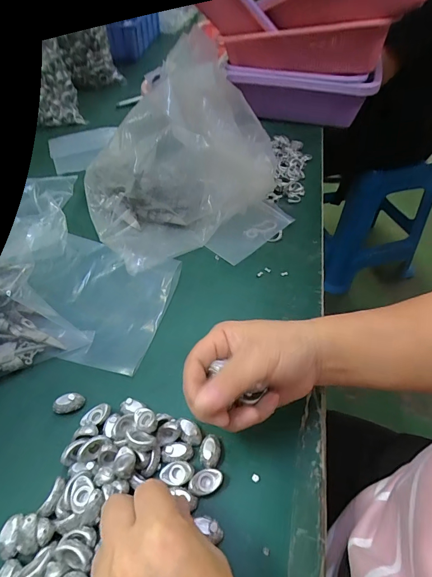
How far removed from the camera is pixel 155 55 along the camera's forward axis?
3.510 ft

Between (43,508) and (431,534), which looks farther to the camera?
(43,508)

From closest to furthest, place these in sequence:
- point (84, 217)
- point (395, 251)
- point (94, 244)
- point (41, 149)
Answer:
point (94, 244) → point (84, 217) → point (41, 149) → point (395, 251)

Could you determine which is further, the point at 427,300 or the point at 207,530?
the point at 427,300

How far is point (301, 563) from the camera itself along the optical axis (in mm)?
245

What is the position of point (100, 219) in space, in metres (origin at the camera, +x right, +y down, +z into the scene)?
(-0.165, -0.098, 0.499)

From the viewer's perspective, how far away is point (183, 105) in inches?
15.56

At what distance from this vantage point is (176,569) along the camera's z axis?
17.2cm

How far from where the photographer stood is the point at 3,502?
0.275 metres

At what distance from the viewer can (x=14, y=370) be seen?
340 millimetres

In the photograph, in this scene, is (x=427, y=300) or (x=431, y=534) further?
(x=427, y=300)

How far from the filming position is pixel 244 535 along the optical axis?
0.837ft

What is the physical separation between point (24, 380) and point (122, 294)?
13.0 centimetres

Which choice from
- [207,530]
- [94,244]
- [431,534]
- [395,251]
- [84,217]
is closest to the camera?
[431,534]

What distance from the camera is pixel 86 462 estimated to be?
279 mm

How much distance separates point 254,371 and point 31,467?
0.694 feet

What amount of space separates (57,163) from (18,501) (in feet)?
1.704

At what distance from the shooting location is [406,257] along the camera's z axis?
1.209 meters

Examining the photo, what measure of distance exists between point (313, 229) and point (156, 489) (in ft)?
1.257

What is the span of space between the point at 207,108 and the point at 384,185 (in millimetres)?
842

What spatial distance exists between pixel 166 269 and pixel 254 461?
0.744 feet

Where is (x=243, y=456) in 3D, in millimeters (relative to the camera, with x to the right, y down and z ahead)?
(23, 140, 293)

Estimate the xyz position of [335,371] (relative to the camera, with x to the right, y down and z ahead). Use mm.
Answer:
(96, 66, 281)
